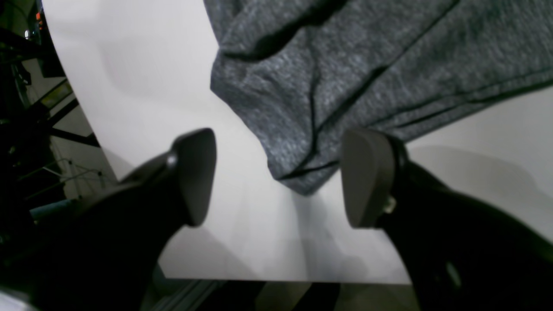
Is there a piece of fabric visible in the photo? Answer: Yes, there is.
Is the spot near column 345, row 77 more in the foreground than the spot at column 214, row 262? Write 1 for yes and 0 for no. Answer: 1
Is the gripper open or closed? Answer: It is open.
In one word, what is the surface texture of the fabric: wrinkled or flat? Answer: Wrinkled
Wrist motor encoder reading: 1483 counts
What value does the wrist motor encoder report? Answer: 1483 counts
